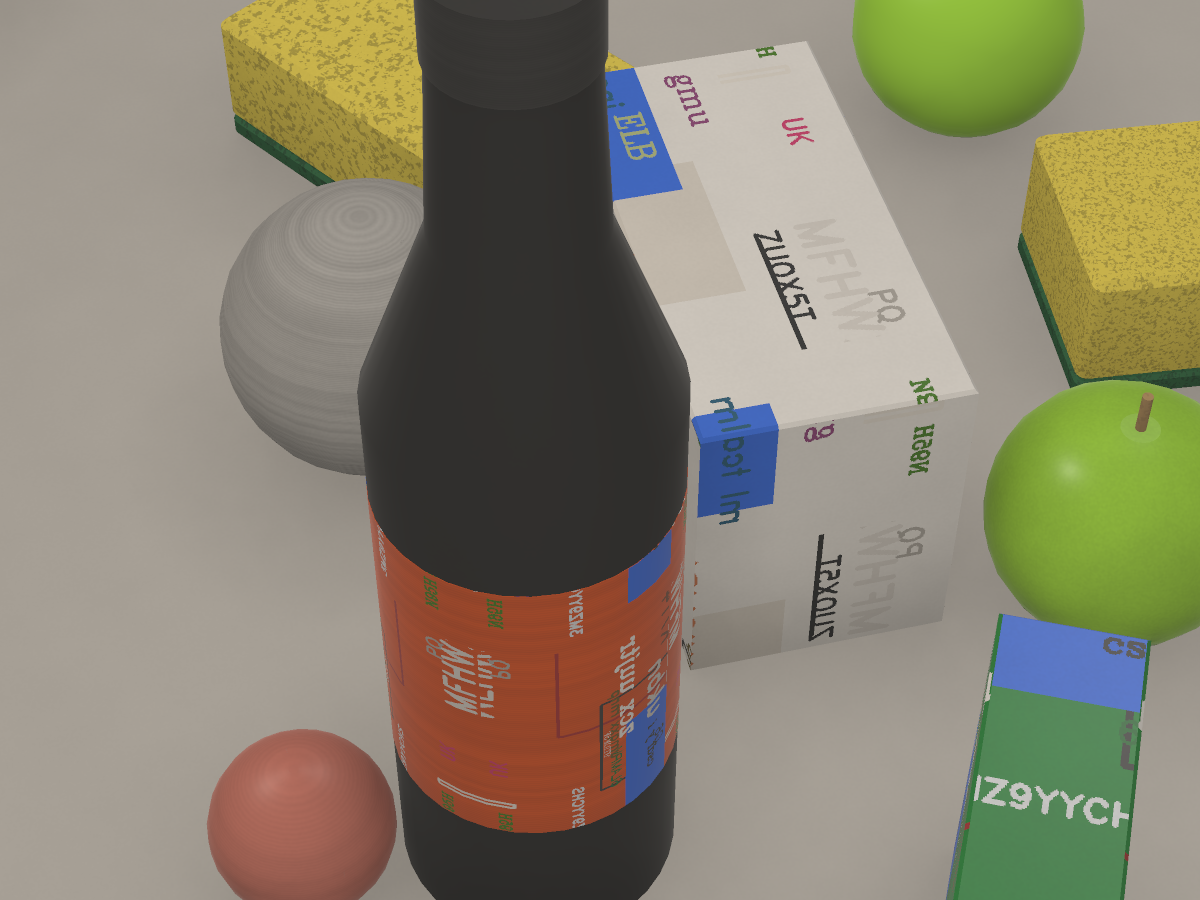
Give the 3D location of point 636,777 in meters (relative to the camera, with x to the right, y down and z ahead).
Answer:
(0.007, 0.066, 0.490)

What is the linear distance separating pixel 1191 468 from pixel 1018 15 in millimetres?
170

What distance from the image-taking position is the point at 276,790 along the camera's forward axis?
1.632 ft

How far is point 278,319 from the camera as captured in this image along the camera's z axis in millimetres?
562

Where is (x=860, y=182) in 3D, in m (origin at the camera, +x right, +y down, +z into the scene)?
(0.060, -0.062, 0.564)

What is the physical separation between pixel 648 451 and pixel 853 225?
14.9cm

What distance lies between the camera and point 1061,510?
0.537 meters

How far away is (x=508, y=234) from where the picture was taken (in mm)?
390

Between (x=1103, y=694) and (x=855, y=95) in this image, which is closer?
(x=1103, y=694)

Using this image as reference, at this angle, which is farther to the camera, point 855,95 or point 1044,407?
point 855,95

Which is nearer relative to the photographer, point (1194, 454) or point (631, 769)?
point (631, 769)

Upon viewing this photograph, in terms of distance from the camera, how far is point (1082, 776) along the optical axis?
0.446m

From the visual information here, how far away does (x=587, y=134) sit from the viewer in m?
0.383

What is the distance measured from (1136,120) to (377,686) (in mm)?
290

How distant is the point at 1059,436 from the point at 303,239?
17.9 centimetres

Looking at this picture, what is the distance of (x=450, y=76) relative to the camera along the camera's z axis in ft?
1.216

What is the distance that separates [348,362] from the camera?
1.831 ft
